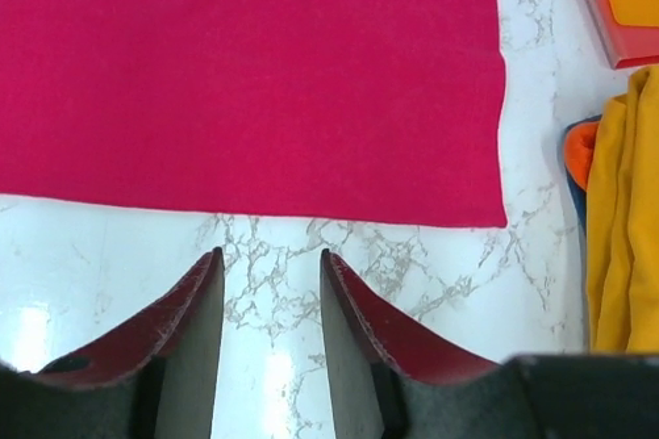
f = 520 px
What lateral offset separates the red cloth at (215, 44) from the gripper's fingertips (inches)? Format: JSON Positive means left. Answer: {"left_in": 1.5}
